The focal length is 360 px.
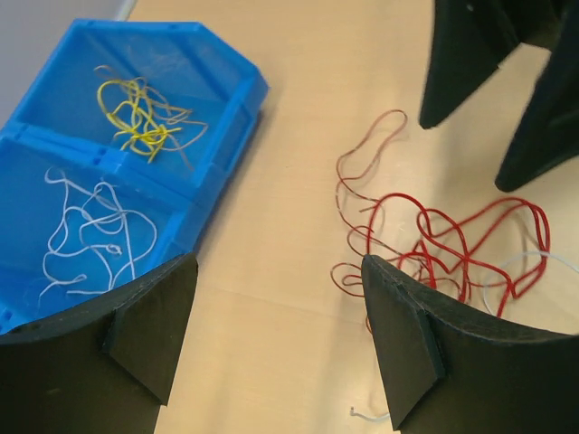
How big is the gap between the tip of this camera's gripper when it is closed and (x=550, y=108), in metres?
0.135

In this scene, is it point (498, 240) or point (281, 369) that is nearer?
point (498, 240)

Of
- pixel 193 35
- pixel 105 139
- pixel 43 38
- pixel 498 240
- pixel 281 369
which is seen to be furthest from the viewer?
pixel 43 38

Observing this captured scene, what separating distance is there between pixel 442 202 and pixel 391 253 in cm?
6.3

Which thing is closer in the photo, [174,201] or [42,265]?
[174,201]

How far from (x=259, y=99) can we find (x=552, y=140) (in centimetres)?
28.0

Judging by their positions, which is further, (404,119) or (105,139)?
(105,139)

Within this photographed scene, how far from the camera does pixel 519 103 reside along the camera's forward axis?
30.8 centimetres

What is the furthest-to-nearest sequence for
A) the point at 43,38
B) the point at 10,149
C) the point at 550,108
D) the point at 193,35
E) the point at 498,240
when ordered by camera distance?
1. the point at 43,38
2. the point at 10,149
3. the point at 193,35
4. the point at 498,240
5. the point at 550,108

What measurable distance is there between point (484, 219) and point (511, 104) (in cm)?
11.2

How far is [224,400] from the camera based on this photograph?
1.009 feet

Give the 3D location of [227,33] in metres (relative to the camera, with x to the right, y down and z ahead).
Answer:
(-0.089, -0.260, 0.484)

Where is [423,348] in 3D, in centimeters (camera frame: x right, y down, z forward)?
(3.1, 3.0, 8.3)

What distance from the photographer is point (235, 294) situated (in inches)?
13.38

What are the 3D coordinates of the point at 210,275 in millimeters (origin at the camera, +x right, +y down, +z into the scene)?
(-82, 54, 357)

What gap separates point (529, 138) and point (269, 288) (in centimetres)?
23.6

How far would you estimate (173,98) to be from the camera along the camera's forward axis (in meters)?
0.464

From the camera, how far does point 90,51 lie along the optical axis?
1.394ft

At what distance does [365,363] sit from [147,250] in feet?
0.843

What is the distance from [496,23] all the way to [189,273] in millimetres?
231

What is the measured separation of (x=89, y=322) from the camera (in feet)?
0.253

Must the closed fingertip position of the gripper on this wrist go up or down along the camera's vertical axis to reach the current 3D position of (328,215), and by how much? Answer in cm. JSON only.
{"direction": "up", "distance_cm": 2.2}

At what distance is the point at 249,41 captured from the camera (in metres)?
0.462

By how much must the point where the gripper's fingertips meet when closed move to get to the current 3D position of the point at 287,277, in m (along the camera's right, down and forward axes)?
(0.001, 0.035, 0.178)

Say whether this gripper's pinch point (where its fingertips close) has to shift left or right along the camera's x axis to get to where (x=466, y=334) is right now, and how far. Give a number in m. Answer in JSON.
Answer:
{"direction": "right", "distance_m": 0.039}

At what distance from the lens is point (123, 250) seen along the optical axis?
1.332 ft

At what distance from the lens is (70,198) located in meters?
0.451
